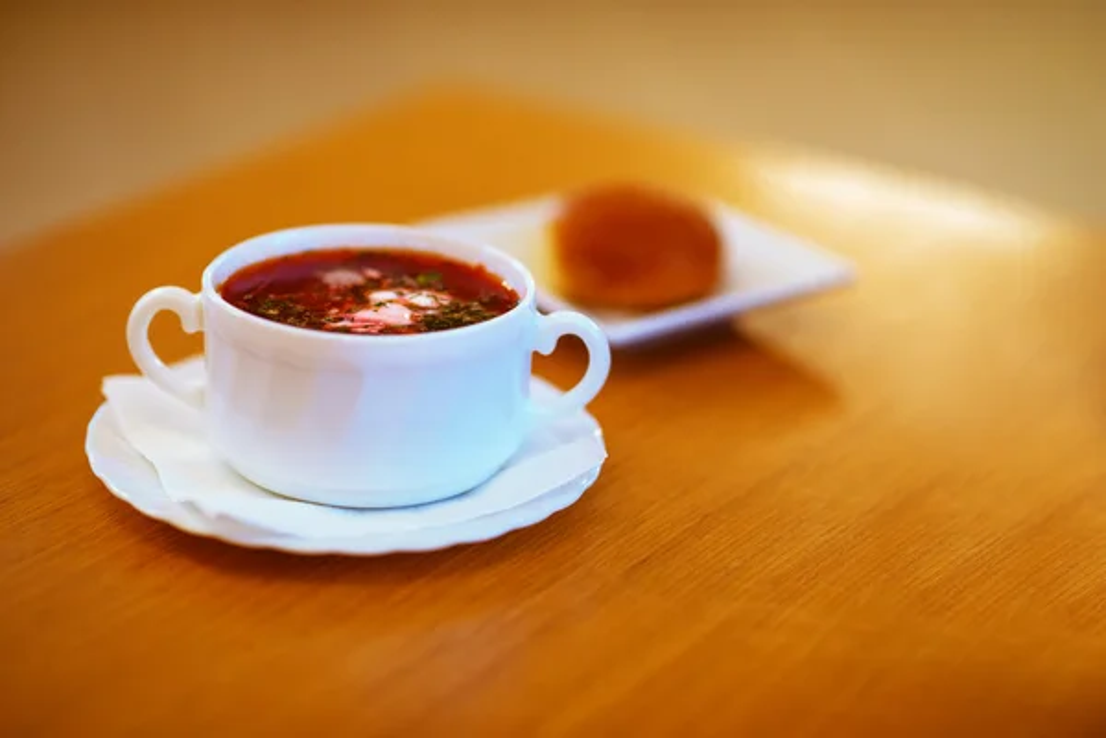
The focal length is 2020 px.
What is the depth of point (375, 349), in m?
0.642
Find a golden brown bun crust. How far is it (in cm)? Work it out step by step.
Location: (635, 248)
Endpoints: (552, 244), (721, 255)
Span in the image = √((721 − 552)² + (255 − 244)²) = 169 px
Physical span ≈ 7.3 cm
Distance from the camera = focal length × physical span / span in the image = 2020 × 7.3 / 169 = 87.3 cm
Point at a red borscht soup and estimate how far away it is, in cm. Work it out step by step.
Location: (367, 290)
Endpoints: (220, 290), (515, 294)
Span in the image = √((515 − 220)² + (294 − 290)²) = 295 px
Physical span ≈ 10.2 cm
Distance from the camera = focal length × physical span / span in the image = 2020 × 10.2 / 295 = 69.8 cm
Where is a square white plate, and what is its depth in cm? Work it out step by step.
Location: (738, 292)
Endpoints: (421, 226), (848, 281)
Span in the image = √((848 − 421)² + (281 − 226)²) = 431 px
Physical span ≈ 19.3 cm
Distance from the camera = focal length × physical span / span in the image = 2020 × 19.3 / 431 = 90.5 cm
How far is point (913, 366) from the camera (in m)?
0.841
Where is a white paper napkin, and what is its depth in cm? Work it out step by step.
Location: (306, 519)
Endpoints: (126, 438), (594, 467)
Span in the image = √((594 − 126)² + (467 − 438)²) = 469 px
Physical span ≈ 15.8 cm
Distance from the camera = focal length × physical span / span in the image = 2020 × 15.8 / 469 = 68.1 cm
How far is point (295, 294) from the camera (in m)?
0.695
